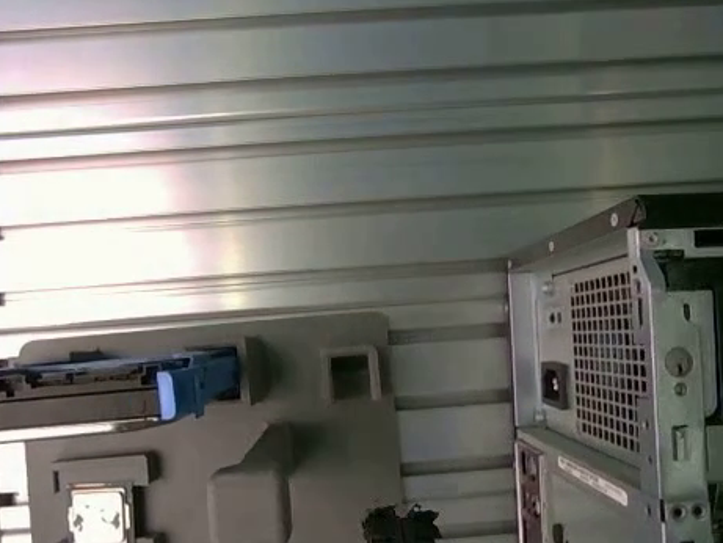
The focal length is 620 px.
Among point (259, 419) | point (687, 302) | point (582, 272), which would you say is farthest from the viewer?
point (259, 419)

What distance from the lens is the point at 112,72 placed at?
38.2 cm

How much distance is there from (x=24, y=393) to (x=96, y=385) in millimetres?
25

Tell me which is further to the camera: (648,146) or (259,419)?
(648,146)

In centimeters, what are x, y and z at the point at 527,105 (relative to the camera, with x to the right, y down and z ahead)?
(10.2, -10.1, 38.9)

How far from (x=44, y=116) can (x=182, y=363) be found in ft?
0.752

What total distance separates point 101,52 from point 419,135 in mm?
200

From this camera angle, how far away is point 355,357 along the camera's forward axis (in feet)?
1.084

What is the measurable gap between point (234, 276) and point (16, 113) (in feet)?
0.541

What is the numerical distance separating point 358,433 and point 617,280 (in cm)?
17.3

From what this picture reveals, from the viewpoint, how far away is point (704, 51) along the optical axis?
396mm

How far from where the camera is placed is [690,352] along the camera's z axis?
0.668ft

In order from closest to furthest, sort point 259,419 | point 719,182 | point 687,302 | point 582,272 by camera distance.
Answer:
point 687,302
point 582,272
point 259,419
point 719,182

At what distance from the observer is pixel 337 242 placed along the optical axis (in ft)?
1.234

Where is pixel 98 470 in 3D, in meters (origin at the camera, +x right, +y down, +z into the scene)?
(-0.150, 0.113, 0.343)

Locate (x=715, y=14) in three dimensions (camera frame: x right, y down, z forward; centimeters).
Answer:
(22.2, -16.0, 39.9)

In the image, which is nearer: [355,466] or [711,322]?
[711,322]

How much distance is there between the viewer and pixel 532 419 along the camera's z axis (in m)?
0.357

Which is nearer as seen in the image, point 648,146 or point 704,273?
point 704,273

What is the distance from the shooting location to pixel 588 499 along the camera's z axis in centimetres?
25.6

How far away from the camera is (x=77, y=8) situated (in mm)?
385

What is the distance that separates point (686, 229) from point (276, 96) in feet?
0.830

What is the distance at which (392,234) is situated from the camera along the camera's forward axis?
0.378 metres
